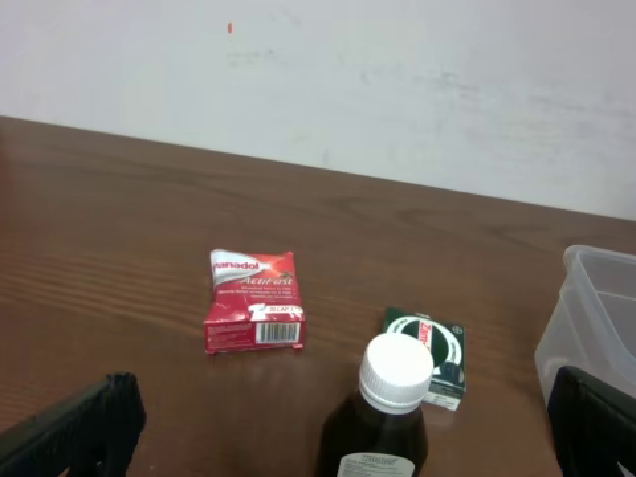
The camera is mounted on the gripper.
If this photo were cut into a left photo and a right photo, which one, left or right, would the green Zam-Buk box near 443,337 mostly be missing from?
Left.
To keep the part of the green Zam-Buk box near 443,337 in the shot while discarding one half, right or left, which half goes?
Left.
